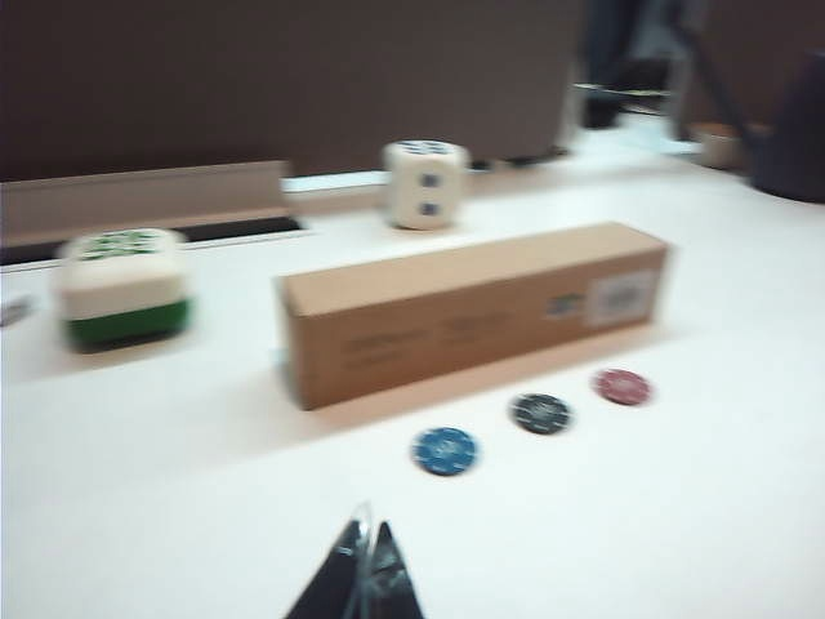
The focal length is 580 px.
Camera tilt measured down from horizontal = 29 deg
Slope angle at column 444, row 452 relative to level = 0 deg
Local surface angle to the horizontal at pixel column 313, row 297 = 0 deg
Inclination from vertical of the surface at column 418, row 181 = 1 deg
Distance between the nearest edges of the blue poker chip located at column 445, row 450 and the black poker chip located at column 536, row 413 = 0.03 m
